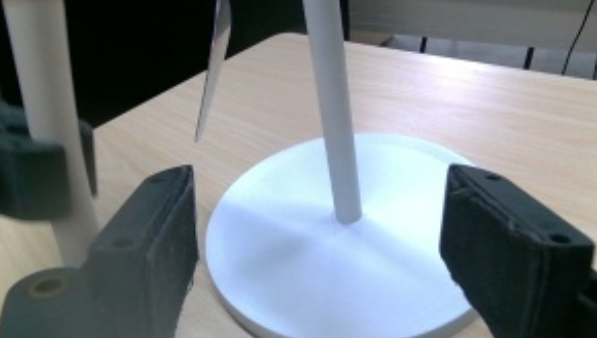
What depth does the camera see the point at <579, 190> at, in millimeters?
Approximately 317 mm.
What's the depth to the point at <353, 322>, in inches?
Approximately 9.7 in.
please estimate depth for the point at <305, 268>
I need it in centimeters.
Approximately 28.2 cm.
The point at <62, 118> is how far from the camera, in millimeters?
Approximately 118 mm.
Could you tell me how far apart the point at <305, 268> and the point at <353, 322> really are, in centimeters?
Approximately 4.9 cm.
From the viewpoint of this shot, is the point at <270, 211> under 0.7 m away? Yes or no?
Yes.
